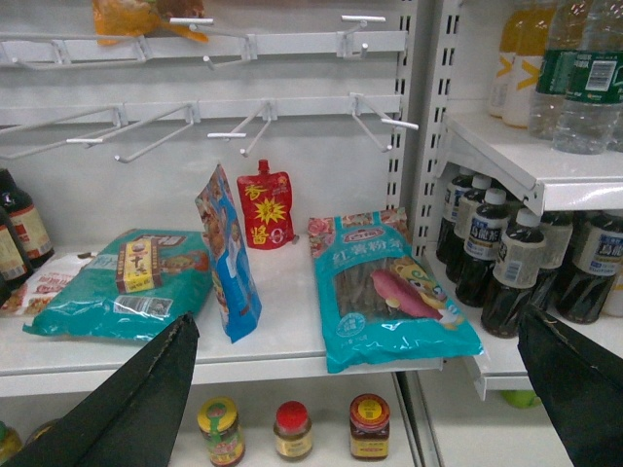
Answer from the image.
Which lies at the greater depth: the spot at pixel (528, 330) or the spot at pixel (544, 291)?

I think the spot at pixel (544, 291).

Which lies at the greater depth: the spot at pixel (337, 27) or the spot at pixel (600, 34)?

I think the spot at pixel (337, 27).

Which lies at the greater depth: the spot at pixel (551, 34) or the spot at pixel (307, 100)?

I think the spot at pixel (307, 100).

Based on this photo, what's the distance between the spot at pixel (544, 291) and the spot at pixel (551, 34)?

It comes to 381 mm.

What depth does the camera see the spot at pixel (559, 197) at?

The camera is 409 mm from the spot at pixel (559, 197).

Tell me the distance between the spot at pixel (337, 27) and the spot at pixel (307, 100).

125 mm

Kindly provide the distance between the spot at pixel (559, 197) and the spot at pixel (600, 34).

That's roughly 199 mm.

